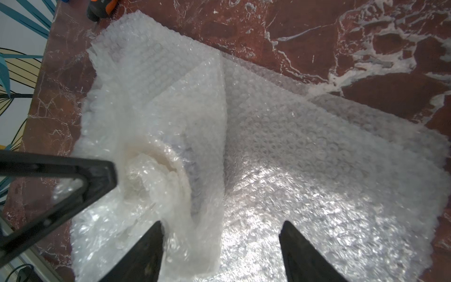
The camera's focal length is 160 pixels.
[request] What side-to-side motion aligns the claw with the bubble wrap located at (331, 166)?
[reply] right: 4.4 inches
